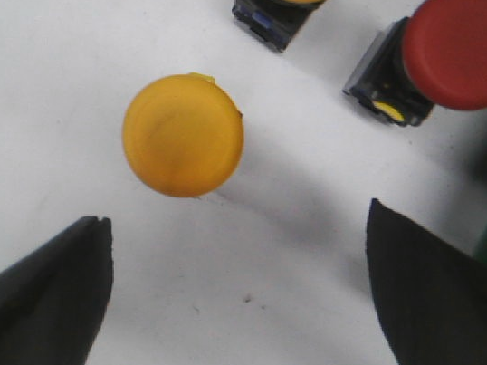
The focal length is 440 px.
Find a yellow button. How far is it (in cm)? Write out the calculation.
Pixel: (182, 136)
Opposite edges: (183, 74), (183, 196)
Apparent size = 196 − 74 = 122 px
True size ≈ 3.9 cm
Depth = focal length × true size ÷ apparent size = 440 × 3.9 ÷ 122 = 14.1 cm
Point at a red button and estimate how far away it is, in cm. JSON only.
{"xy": [464, 46], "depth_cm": 14.0}
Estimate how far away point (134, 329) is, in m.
0.213
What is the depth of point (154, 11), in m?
0.215
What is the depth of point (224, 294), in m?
0.214
